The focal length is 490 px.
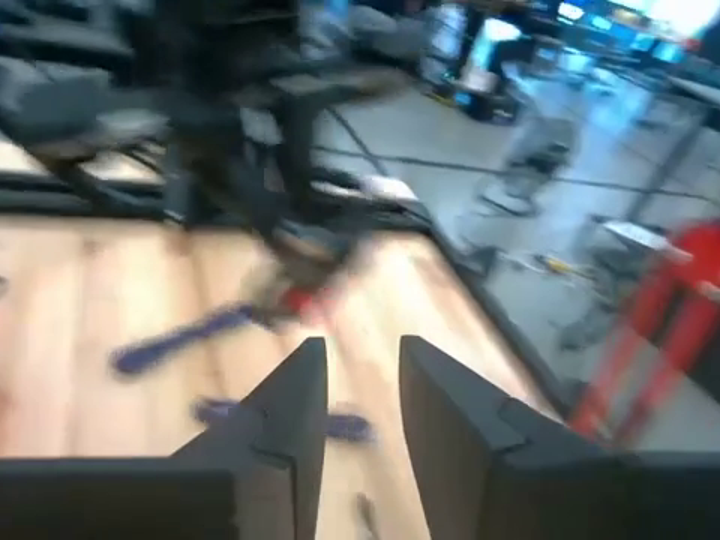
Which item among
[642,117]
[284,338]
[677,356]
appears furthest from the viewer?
[642,117]

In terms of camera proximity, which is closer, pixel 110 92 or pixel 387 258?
pixel 110 92

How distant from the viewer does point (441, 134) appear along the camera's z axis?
160.49 inches

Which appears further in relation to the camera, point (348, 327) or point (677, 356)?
point (348, 327)

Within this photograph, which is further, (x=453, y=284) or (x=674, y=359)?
(x=453, y=284)

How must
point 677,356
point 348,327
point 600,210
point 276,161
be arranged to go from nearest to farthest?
point 276,161 → point 677,356 → point 348,327 → point 600,210

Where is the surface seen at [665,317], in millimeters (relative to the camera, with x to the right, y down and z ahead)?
(214, 33, 359)

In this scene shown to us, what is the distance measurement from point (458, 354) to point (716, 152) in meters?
4.33

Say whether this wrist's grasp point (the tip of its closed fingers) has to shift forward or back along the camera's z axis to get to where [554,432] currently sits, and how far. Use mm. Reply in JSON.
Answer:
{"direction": "back", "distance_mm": 43}

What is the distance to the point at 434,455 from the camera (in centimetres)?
8.5

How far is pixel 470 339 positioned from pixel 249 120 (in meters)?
0.52

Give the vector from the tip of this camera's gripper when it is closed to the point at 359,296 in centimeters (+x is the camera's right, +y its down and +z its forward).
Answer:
(-0.4, 1.6, 54.6)

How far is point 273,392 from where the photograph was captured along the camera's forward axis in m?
0.07

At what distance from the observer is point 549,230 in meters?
3.24

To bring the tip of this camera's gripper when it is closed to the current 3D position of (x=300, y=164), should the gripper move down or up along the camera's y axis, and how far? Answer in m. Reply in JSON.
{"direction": "up", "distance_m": 0.065}

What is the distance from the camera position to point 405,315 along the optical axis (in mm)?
652

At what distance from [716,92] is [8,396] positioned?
10.716 ft

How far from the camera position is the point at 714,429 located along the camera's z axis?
2084 millimetres

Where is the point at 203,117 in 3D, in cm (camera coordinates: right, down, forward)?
(-6.1, -5.9, 18.5)

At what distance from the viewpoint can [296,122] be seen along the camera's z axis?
0.20 m

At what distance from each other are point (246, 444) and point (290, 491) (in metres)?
0.01

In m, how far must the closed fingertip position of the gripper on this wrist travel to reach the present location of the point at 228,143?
0.12

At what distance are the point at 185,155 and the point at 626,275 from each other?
306.0cm

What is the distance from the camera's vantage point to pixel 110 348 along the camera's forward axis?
0.46 meters

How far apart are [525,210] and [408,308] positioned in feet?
9.59

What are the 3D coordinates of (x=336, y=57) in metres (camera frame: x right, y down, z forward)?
(-0.011, -0.096, 0.220)

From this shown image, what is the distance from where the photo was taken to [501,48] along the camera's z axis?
4750 mm
